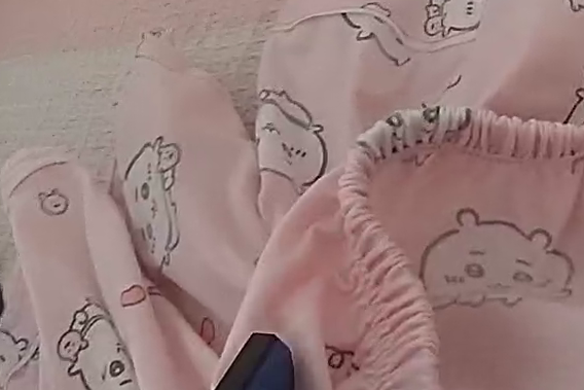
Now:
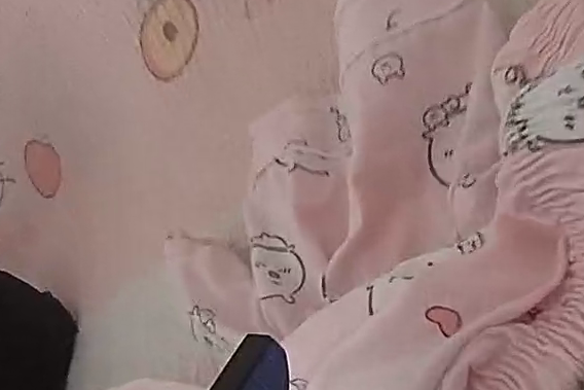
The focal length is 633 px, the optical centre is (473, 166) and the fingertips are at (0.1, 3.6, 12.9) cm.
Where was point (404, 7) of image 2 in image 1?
out of view
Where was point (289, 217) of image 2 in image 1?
[340, 94]
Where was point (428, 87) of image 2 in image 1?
out of view
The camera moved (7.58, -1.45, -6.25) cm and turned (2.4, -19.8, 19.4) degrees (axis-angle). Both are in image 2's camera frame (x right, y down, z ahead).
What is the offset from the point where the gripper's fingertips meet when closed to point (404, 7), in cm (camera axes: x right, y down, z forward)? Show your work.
Match in image 1: out of view, so can't triangulate
Depth by eye ≈ 22.2 cm
Right of the camera = (x − centre x) × depth / focal length = (404 − 473) × 22.2 / 633 = -2.4 cm
Down from the camera = (y − centre y) × depth / focal length = (7 − 166) × 22.2 / 633 = -5.6 cm
Offset = (right, down, depth) − fingertips = (-2.4, -5.6, 22.2) − (0.1, 3.6, 12.9) = (-2.5, -9.2, 9.3) cm
Between the fingers? no
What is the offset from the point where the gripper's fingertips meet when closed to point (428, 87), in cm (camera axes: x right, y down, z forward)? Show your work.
Match in image 1: out of view, so can't triangulate
Depth by eye ≈ 22.0 cm
Right of the camera = (x − centre x) × depth / focal length = (428 − 473) × 22.0 / 633 = -1.6 cm
Down from the camera = (y − centre y) × depth / focal length = (87 − 166) × 22.0 / 633 = -2.7 cm
Offset = (right, down, depth) − fingertips = (-1.6, -2.7, 22.0) − (0.1, 3.6, 12.9) = (-1.7, -6.3, 9.1) cm
Between the fingers? no
